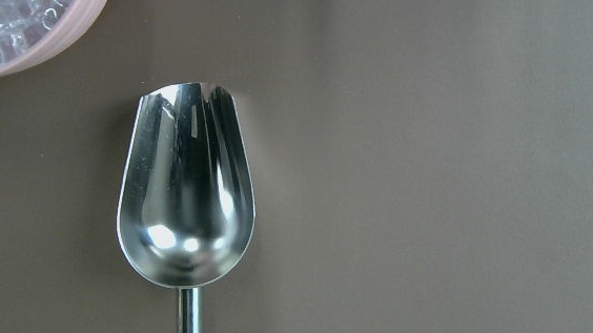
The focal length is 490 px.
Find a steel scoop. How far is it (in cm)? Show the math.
Location: (185, 217)
Edge pixels: (120, 241), (249, 241)
Size in pixels = 249 - 120 = 129 px
Real size ≈ 9.2 cm
Distance = focal length · real size / size in pixels = 490 · 9.2 / 129 = 34.9 cm
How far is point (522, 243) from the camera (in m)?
0.374
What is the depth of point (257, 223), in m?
0.382
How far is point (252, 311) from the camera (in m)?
0.385
